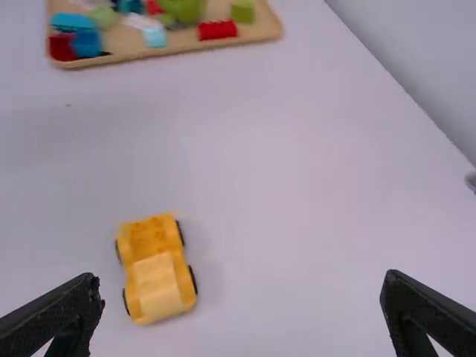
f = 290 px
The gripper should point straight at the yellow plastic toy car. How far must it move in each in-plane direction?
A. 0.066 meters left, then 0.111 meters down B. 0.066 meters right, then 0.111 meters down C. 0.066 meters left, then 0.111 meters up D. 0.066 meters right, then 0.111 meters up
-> A
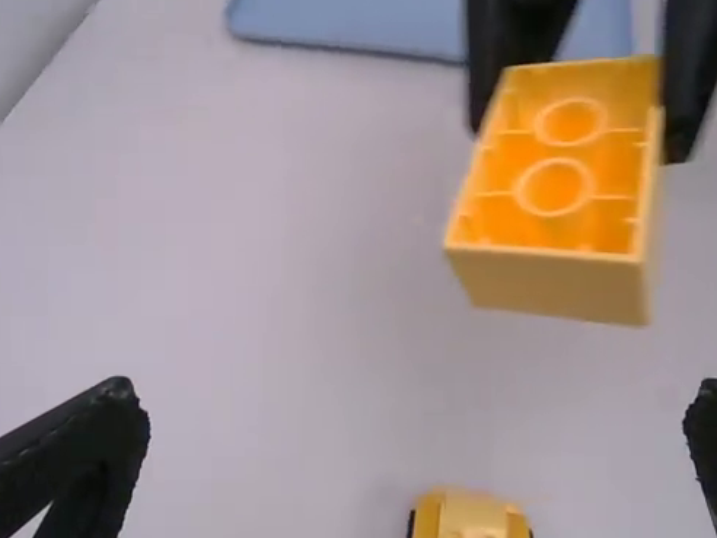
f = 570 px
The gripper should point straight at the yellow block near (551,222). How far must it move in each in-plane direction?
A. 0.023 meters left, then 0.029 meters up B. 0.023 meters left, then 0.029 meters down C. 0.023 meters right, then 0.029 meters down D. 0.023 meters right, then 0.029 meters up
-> D
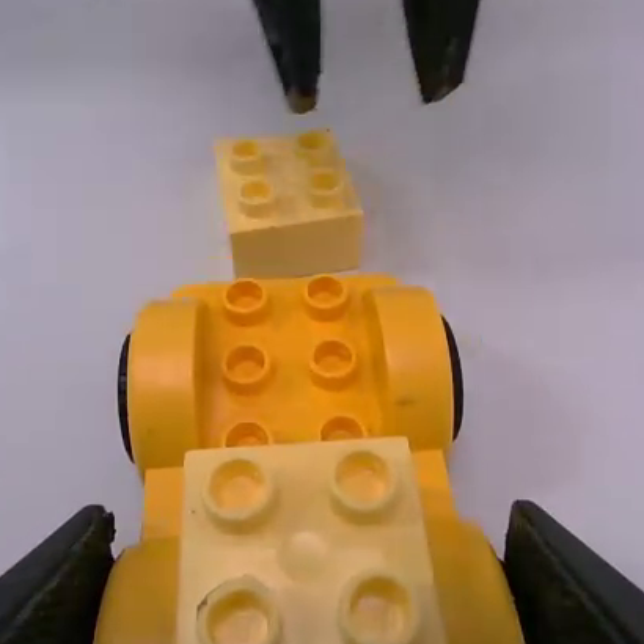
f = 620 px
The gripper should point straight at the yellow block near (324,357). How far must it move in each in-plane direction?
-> 0.002 meters right, then 0.014 meters up
